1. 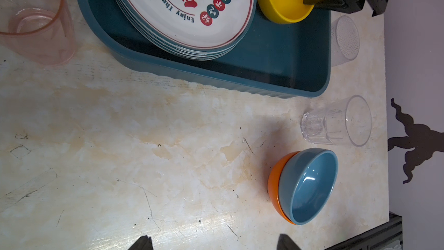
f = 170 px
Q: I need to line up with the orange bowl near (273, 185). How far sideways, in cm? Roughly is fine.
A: 10 right
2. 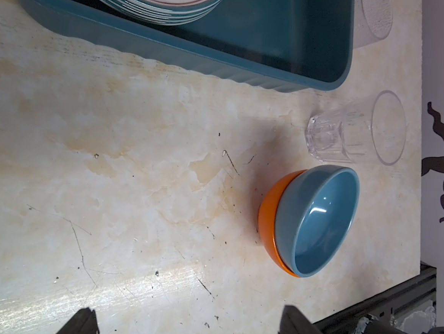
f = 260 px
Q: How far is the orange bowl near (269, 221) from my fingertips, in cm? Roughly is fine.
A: 20
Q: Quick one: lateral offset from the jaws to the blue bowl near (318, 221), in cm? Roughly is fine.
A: 17 right
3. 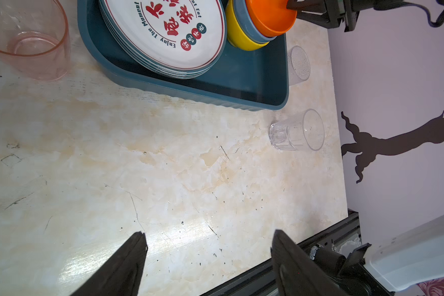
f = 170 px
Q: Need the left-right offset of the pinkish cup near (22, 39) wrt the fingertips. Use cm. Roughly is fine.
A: 22 left
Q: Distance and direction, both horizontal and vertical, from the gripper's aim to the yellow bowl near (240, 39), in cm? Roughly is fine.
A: 7 right / 11 up
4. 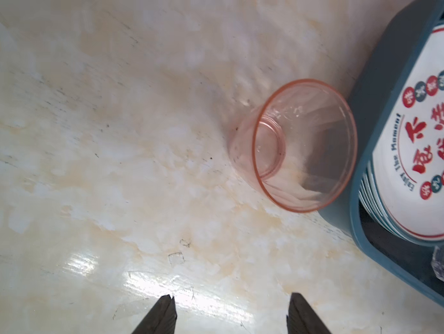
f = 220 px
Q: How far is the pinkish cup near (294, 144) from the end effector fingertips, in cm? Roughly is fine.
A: 16
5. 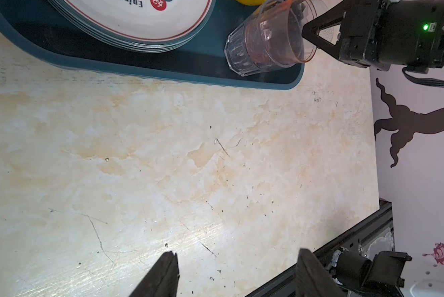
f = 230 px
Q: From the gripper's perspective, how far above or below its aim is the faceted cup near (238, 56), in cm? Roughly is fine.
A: 4 up
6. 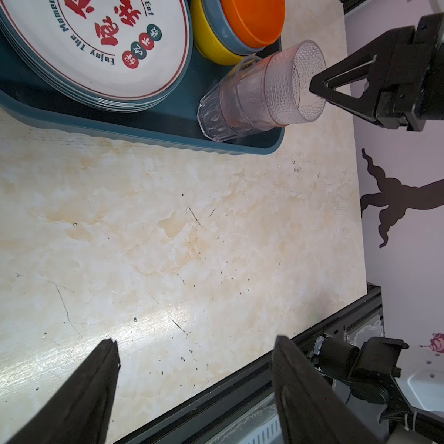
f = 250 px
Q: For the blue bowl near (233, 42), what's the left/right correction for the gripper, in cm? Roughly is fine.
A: 5 right
